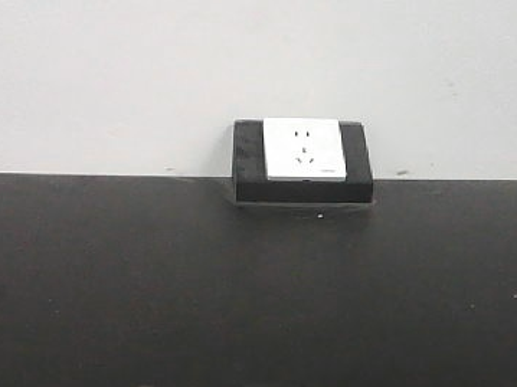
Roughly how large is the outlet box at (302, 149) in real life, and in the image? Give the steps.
Actual span ≈ 8.3 cm
Endpoints: (265, 149), (342, 149)
Span in pixels = 342 − 265 = 77 px
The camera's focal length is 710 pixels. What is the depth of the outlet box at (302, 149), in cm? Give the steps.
Distance from the camera = focal length × actual span ÷ span in pixels = 710 × 8.3 ÷ 77 = 76.5 cm
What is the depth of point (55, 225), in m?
0.670
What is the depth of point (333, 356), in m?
0.472
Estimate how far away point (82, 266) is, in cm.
58.8
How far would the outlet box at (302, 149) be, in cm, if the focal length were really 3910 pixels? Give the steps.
Distance from the camera = focal length × actual span ÷ span in pixels = 3910 × 8.3 ÷ 77 = 421.5 cm
